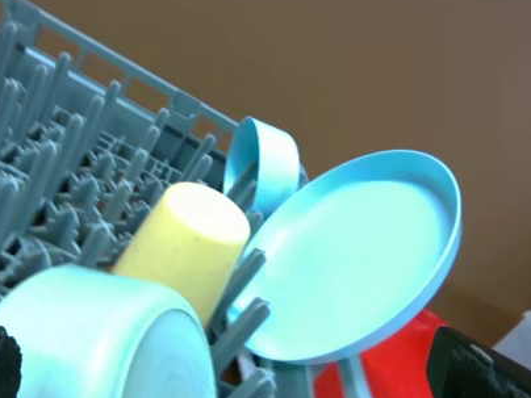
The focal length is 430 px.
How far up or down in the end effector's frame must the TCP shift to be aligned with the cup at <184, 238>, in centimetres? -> The gripper's vertical error to the cup at <184, 238>, expressed in its own frame, is 5.1 cm down.
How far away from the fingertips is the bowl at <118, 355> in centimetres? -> Right now, the bowl at <118, 355> is 5.7 cm from the gripper tips.
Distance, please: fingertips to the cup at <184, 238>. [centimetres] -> From the fingertips, the distance to the cup at <184, 238> comes to 14.1 cm.
